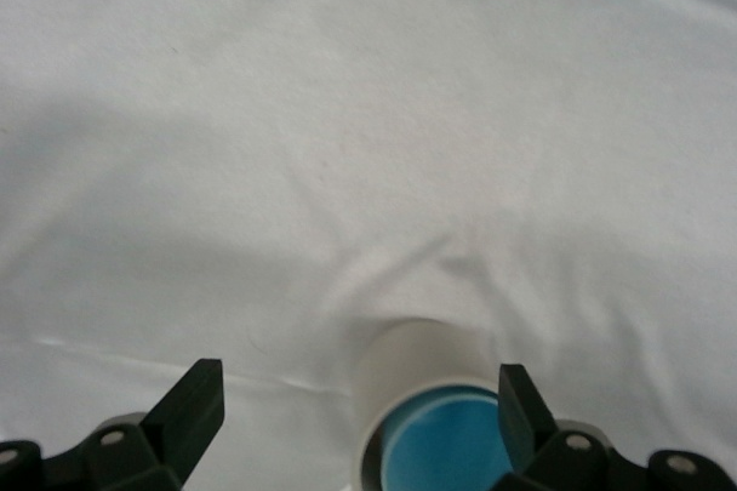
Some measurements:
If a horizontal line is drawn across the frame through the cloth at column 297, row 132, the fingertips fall below it.
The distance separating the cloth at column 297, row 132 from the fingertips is 160 millimetres.
